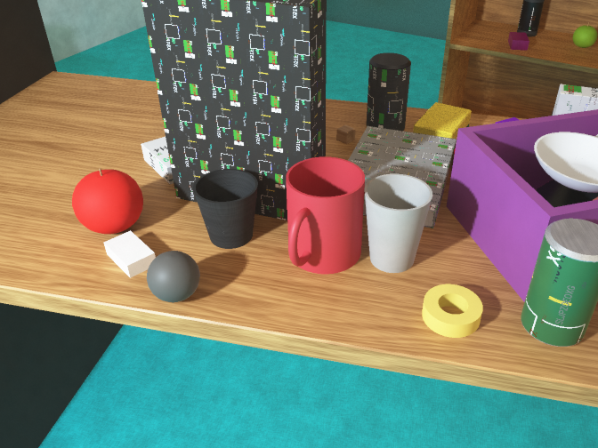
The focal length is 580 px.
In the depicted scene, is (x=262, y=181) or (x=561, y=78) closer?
(x=262, y=181)

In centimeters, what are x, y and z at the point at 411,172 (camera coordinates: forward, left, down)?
(81.8, -16.0, -7.3)

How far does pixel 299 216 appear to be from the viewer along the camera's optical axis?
2.046 ft

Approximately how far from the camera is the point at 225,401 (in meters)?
1.422

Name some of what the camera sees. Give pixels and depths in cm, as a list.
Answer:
- bowl (585,162): 70.9 cm
- sponge (443,121): 93.6 cm
- cup (230,215): 69.0 cm
- can (388,91): 91.2 cm

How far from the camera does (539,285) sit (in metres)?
0.562

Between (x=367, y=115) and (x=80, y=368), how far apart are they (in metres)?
0.980

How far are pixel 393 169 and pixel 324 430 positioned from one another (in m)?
0.767

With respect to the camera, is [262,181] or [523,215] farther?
[262,181]

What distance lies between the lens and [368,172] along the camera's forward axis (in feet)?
2.698

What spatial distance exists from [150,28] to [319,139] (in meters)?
0.234

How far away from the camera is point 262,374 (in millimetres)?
1483

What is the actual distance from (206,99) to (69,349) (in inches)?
36.72

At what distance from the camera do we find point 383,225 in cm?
63.9

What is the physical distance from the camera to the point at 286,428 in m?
1.353

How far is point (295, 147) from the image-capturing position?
703 mm

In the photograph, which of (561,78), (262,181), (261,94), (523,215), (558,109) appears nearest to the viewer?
(523,215)

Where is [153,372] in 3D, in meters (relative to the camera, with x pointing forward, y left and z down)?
(1.499, 0.369, 0.379)
